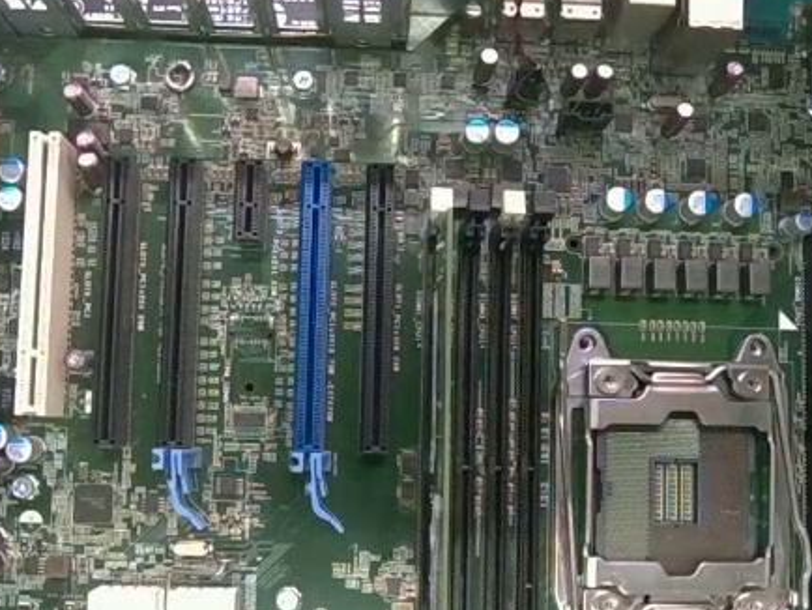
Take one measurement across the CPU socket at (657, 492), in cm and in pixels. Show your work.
Physical size ~ 7.9 cm
Endpoints: (554, 492), (796, 492)
Size in the image = 796 - 554 = 242 px
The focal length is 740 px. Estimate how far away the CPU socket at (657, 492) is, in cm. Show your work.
Distance = focal length * physical size / size in the image = 740 * 7.9 / 242 = 24.2 cm
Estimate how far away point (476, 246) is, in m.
0.232
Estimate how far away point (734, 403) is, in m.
0.232
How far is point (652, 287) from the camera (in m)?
0.236
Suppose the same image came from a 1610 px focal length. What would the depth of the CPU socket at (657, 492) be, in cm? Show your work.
Distance = focal length * physical size / size in the image = 1610 * 7.9 / 242 = 52.6 cm
